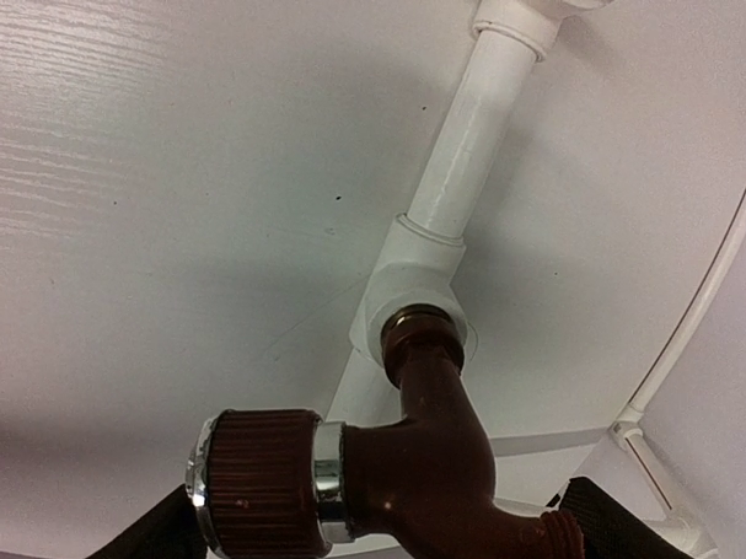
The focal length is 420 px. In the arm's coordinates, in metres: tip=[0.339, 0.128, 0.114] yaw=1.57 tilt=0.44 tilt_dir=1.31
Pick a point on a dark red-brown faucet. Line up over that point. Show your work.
Dark red-brown faucet: pixel (285, 484)
Going straight down, the gripper lands at: (279, 281)
Offset right in the picture ≈ -0.022 m
Offset up in the picture ≈ 0.018 m (as if seen from straight overhead; perspective puts the point's pixel below the landing spot)
Picture right, in the arm's axes = (cos(yaw), sin(yaw)) = (cos(1.57), sin(1.57)) = (0.001, 1.000)
Picture up, in the arm's axes = (-sin(yaw), cos(yaw)) = (-1.000, 0.001)
Move = offset right · picture right + offset up · picture up = -0.022 · (0.001, 1.000) + 0.018 · (-1.000, 0.001) = (-0.018, -0.022) m
New position = tip + move = (0.339, 0.128) + (-0.018, -0.022) = (0.321, 0.106) m
Length of the move = √((-0.018)² + (-0.022)²) = 0.028 m
Lined up to begin with (within 0.02 m)? 0.028 ≥ 0.02, so no
